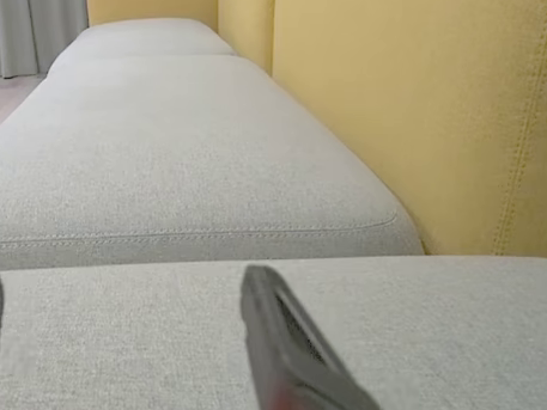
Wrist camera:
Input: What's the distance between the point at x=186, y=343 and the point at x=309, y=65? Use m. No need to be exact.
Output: 0.95
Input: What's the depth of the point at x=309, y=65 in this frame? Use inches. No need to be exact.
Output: 47
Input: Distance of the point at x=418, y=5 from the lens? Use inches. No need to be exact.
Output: 29
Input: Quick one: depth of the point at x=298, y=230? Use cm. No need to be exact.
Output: 60
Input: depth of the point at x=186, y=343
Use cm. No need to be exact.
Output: 32
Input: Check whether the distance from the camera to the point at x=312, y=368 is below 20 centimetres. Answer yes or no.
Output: Yes.
